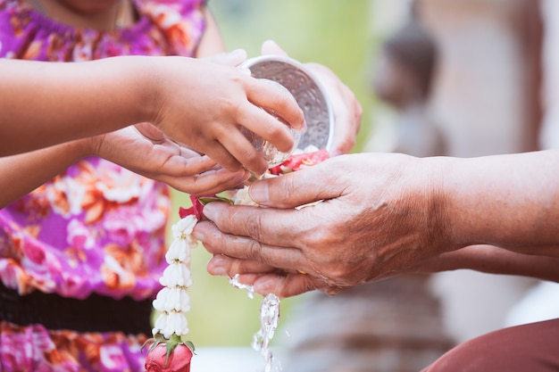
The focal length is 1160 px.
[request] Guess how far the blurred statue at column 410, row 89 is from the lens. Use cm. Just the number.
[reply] 378.9
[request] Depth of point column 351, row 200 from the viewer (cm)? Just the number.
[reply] 187.5
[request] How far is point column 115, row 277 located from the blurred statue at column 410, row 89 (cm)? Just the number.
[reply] 184.5
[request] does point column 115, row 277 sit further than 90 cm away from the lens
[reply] Yes
